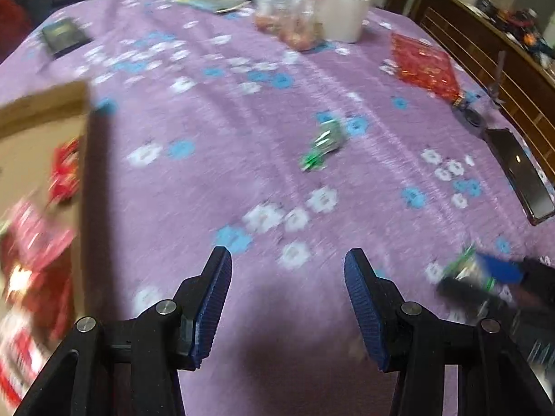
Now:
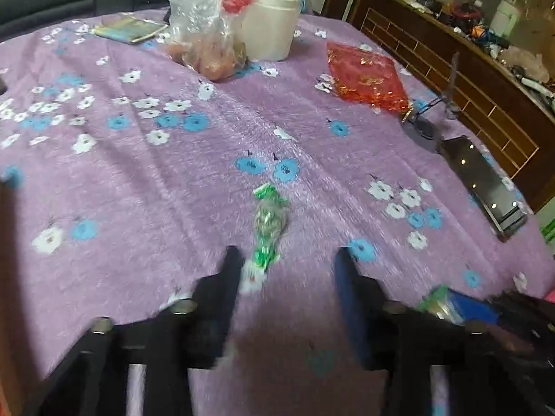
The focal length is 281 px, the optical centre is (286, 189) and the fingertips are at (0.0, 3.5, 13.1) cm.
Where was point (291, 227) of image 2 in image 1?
[357, 168]
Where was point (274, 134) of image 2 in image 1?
[349, 96]
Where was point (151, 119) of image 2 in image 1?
[244, 73]
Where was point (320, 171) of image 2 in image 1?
[385, 129]
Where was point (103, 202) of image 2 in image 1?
[200, 130]
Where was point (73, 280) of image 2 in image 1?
[167, 186]
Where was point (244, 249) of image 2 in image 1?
[320, 178]
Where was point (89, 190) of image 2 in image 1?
[186, 120]
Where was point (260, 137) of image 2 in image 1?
[337, 97]
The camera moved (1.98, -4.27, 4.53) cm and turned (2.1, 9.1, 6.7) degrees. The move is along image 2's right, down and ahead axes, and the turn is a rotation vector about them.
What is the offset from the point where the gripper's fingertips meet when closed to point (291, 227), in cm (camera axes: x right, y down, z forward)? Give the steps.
Same point in image 1: (357, 168)
Lens distortion: small
With the camera's turn undone = (357, 168) rotated by (-2.1, -9.1, -6.7) degrees = (309, 173)
Shift in y = 173 - 227 = -54 px
Pixels from centre = 173 - 189 = -16 px
Depth = (focal length * move down - pixels from centre * move ahead) / shift = (281 * (-4.27) - (-16) * 4.53) / (-54) = (-1199.87 - (-72.48)) / (-54) = -1127.39 / (-54) = 20.9 cm
Right of the camera = (x - centre x) * depth / focal length = (291 - 286) * 20.9 / 281 = 0.4 cm
Down from the camera = (y - centre y) * depth / focal length = (227 - 189) * 20.9 / 281 = 2.8 cm
From the fingertips = (right, down, depth) - fingertips = (0.4, 2.8, 20.9) - (0.0, 3.5, 13.1) = (0.4, -0.7, 7.8) cm
Between the fingers? no
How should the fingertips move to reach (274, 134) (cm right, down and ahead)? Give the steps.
Same point in image 1: (349, 96)
Lens distortion: too large to triangulate
Depth ≈ 24.2 cm
Right of the camera = (x - centre x) * depth / focal length = (274 - 286) * 24.2 / 281 = -1.0 cm
Down from the camera = (y - centre y) * depth / focal length = (134 - 189) * 24.2 / 281 = -4.7 cm
From the fingertips = (right, down, depth) - fingertips = (-1.0, -4.7, 24.2) - (0.0, 3.5, 13.1) = (-1.0, -8.2, 11.1) cm
Between the fingers? no
